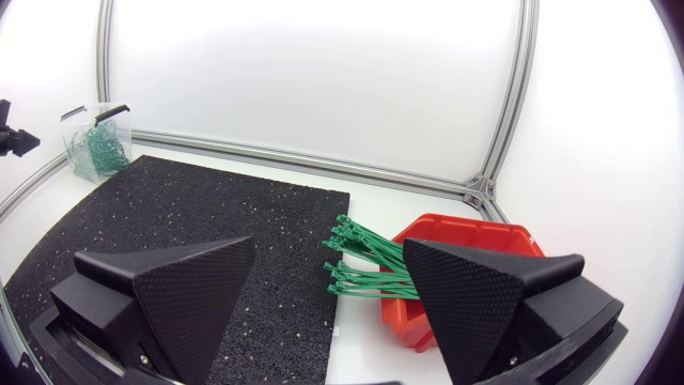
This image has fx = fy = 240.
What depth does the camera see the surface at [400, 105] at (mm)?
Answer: 552 mm.
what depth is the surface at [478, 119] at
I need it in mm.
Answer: 533 mm.
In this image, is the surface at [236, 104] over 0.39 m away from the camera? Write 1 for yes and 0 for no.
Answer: 1
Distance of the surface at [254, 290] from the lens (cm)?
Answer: 29.0 cm.
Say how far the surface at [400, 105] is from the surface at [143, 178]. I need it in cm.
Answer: 65.2 cm.
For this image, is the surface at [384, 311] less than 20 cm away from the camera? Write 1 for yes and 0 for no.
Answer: 0
